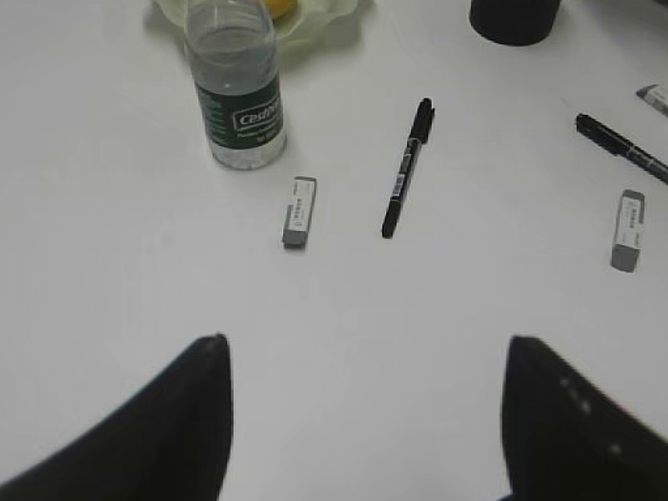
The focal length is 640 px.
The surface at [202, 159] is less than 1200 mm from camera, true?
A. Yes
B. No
A. Yes
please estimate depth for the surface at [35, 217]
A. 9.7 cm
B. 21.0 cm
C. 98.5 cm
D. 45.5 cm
D. 45.5 cm
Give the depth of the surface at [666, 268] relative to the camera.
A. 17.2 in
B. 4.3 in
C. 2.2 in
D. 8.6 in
A. 17.2 in
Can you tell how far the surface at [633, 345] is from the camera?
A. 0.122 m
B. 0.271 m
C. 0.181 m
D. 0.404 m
D. 0.404 m
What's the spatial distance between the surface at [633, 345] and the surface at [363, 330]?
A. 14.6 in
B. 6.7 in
B. 6.7 in
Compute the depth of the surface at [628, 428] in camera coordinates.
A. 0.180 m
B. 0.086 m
B. 0.086 m
